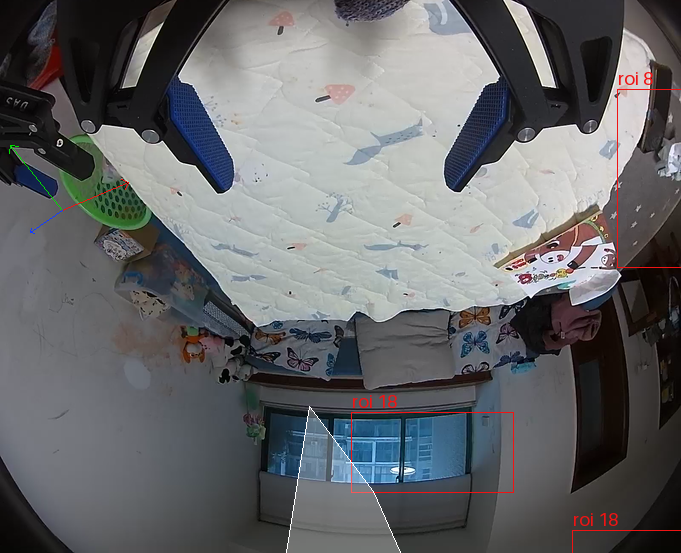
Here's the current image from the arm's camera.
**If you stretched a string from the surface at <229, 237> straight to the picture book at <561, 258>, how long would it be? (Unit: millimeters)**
around 643mm

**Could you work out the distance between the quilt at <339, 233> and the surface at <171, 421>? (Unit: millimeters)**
around 1547mm

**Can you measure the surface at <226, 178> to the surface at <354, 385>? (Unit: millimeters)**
around 2000mm

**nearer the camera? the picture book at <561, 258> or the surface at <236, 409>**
the picture book at <561, 258>

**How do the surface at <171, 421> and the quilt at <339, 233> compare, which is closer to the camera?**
the quilt at <339, 233>

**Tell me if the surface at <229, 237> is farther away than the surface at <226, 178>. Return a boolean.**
true

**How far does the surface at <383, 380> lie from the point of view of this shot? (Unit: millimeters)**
around 1521mm

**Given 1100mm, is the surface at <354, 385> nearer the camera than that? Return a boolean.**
false

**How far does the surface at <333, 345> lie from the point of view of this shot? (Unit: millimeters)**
around 1637mm

